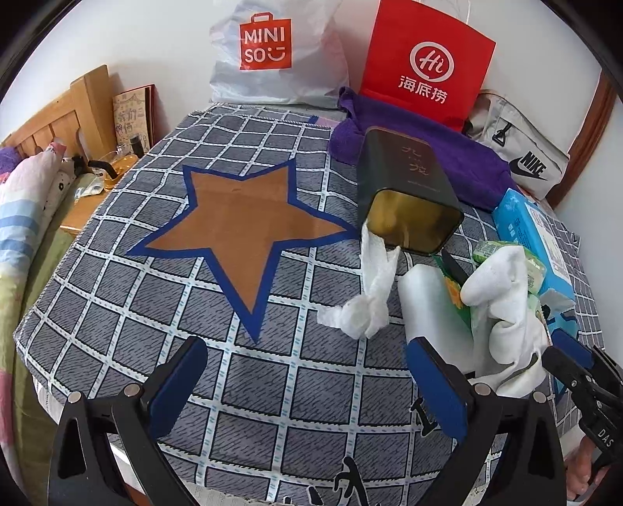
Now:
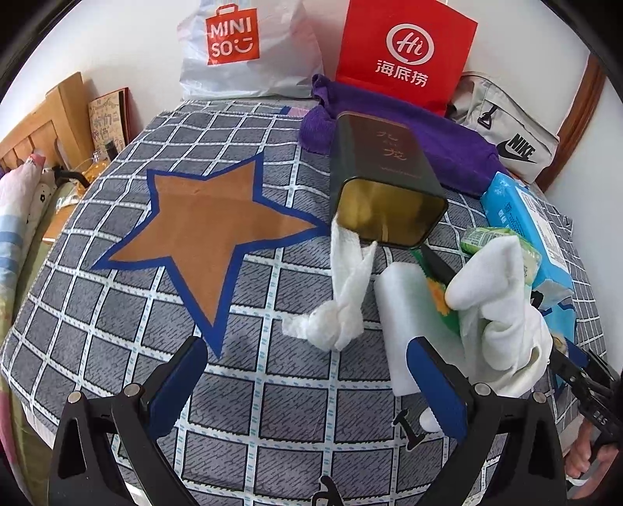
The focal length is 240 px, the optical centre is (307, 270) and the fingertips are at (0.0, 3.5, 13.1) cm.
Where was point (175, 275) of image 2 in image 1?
[214, 266]
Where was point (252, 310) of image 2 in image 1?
[289, 301]
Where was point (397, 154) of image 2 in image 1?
[421, 169]
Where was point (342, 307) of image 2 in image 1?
[371, 300]
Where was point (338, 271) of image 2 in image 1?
[367, 270]
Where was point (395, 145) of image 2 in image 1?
[418, 161]
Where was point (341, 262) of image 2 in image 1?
[370, 262]
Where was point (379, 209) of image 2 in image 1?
[402, 218]
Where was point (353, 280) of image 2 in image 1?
[380, 279]
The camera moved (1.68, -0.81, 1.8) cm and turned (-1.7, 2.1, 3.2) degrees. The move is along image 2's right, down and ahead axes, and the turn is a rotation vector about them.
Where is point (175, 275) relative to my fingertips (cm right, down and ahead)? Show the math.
Same point in image 1: (214, 266)
Lens distortion: too large to triangulate
Estimated depth: about 15.1 cm
Right of the camera: about -9.3 cm
Down from the camera: about 0.4 cm
From the fingertips = (right, down, depth) - fingertips = (-9.3, 0.4, 15.1) - (0.0, 3.5, 13.1) = (-9.3, -3.1, 2.0) cm
Between the fingers? no
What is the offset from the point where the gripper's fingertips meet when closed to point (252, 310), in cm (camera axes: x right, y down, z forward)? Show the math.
Same point in image 1: (289, 301)
Lens distortion: small
Corrected for the turn = (289, 301) rotated by (1.7, -2.1, -3.2) degrees = (282, 295)
Parallax in x = 282 - 252 = 30 px
Pixels from centre = 282 - 307 = -25 px
Depth = (focal length * move right - pixels from centre * move ahead) / parallax = (240 * 1.68 - (-25) * 1.8) / 30 = (403.2 - (-45)) / 30 = 448.2 / 30 = 14.9 cm
Right of the camera: about -3.6 cm
Down from the camera: about 2.6 cm
From the fingertips = (right, down, depth) - fingertips = (-3.6, 2.6, 14.9) - (0.0, 3.5, 13.1) = (-3.6, -0.9, 1.8) cm
Between the fingers? no
